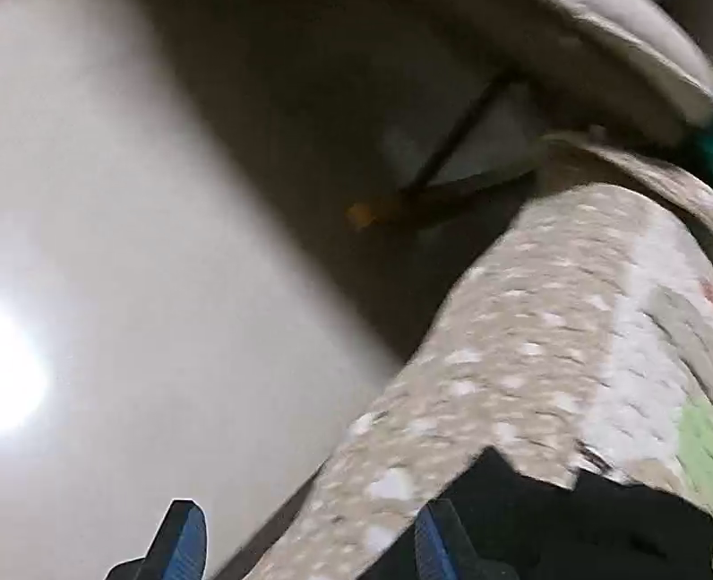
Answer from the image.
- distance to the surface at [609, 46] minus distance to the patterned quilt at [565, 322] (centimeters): 10
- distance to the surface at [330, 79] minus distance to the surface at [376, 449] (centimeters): 64
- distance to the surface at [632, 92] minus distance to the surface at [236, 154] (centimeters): -25
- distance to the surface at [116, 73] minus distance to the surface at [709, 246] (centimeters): 17
